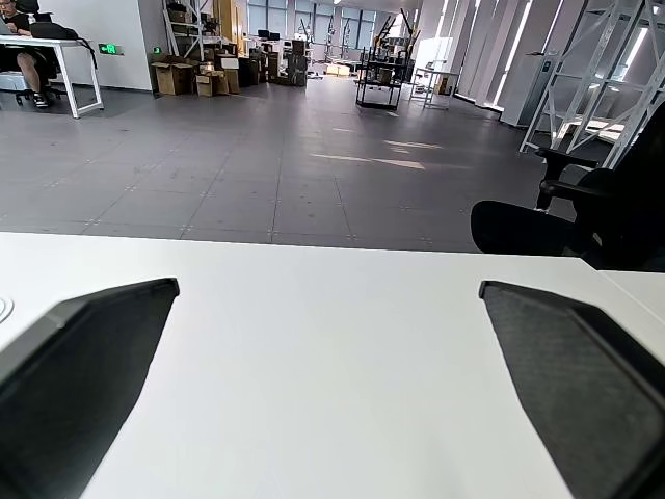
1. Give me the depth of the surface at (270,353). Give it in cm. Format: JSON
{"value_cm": 26.9}
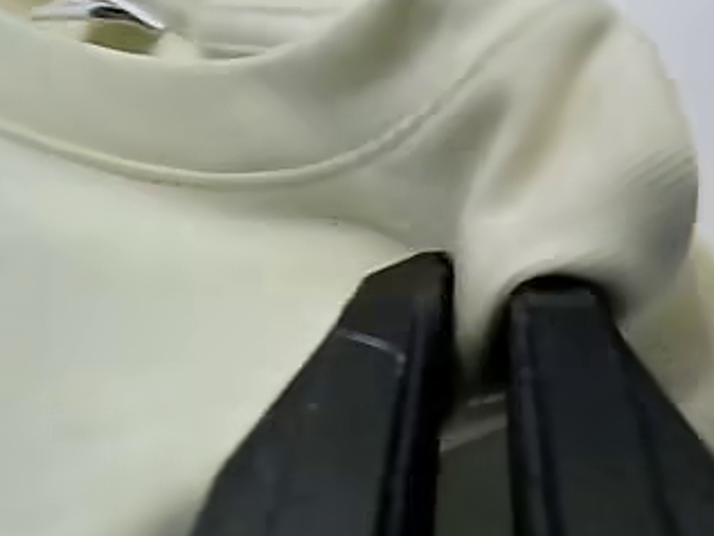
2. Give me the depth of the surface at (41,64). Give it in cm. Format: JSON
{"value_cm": 14.2}
